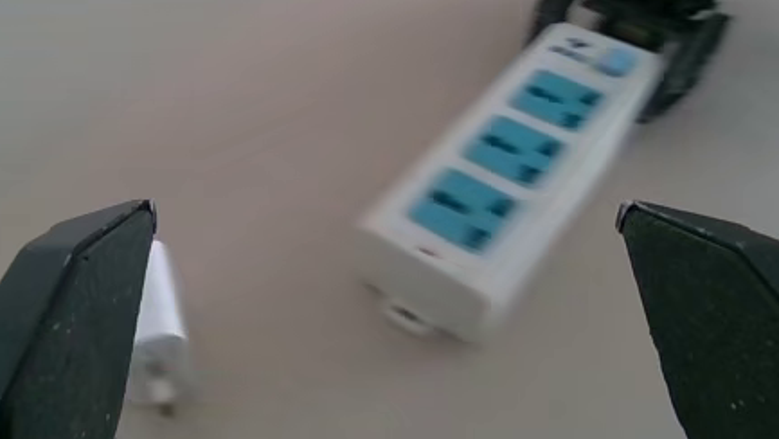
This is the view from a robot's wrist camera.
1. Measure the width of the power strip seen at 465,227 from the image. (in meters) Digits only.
0.062
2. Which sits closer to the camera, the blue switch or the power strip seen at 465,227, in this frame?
power strip
